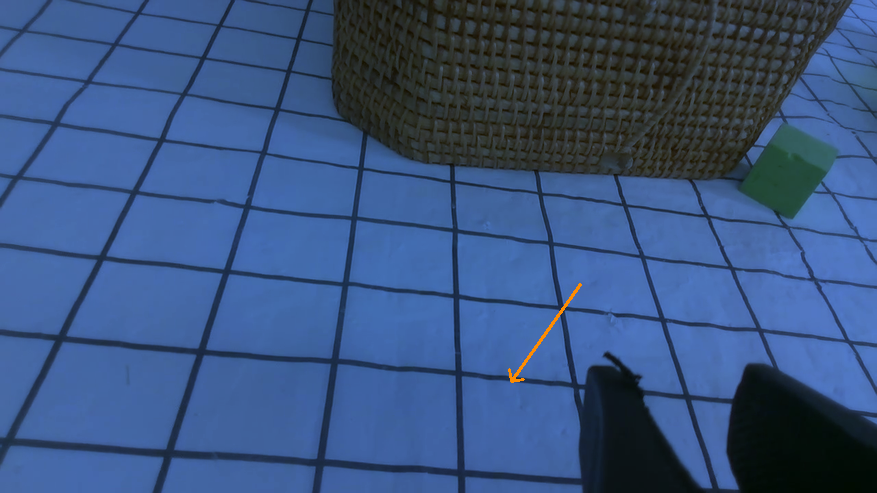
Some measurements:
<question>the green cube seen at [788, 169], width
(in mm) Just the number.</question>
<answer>34</answer>
